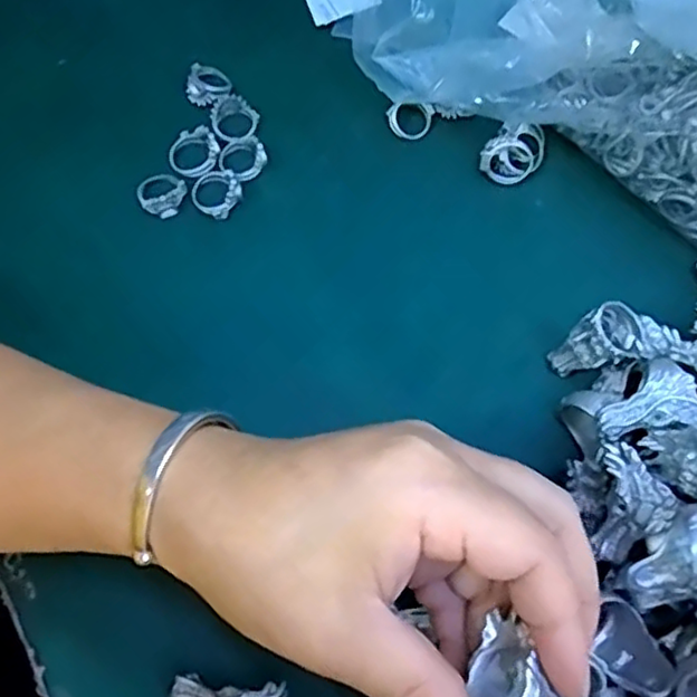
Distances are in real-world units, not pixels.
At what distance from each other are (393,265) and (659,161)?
0.121m

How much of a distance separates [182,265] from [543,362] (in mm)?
163

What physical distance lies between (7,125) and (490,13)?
0.772 feet

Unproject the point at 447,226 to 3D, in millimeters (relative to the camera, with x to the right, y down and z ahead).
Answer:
(46, -56, 330)

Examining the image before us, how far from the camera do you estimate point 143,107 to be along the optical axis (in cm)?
34.9

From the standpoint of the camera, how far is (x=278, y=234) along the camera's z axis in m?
0.324

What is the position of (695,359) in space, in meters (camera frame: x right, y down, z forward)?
(0.128, 0.004, 0.265)

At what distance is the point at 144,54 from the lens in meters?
0.363

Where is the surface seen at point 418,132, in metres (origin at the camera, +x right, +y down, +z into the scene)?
(0.034, -0.104, 0.346)

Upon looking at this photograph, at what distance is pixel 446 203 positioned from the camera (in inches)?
13.17

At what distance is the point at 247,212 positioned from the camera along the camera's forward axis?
1.072 ft

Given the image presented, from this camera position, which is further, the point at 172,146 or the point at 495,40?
the point at 172,146

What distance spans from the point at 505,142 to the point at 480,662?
0.223m

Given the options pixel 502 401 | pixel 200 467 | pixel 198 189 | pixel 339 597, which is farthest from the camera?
pixel 198 189

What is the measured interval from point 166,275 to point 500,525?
0.195m

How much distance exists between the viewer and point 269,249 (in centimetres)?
32.1

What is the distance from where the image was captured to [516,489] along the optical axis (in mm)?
200

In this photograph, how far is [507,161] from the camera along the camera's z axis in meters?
0.332

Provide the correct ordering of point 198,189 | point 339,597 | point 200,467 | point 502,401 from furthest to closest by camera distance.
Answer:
1. point 198,189
2. point 502,401
3. point 200,467
4. point 339,597

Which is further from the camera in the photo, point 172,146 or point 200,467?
point 172,146

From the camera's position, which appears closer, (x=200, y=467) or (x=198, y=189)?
(x=200, y=467)

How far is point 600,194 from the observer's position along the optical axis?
0.335 m

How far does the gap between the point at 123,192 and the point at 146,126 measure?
3.8 centimetres
